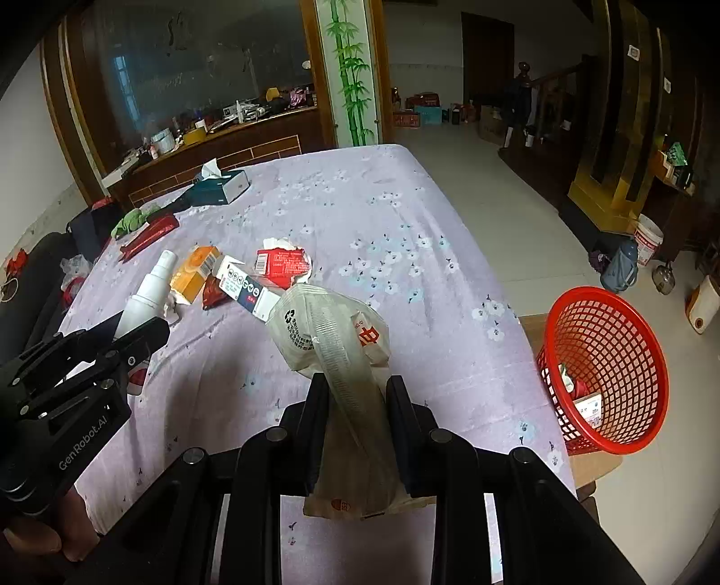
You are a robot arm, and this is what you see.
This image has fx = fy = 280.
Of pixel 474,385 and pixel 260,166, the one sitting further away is pixel 260,166.
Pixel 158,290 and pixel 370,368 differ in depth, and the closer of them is pixel 370,368.
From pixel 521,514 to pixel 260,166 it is 33.5 inches.
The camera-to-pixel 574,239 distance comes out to 58.5 inches.
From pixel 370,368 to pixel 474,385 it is 6.7 inches.
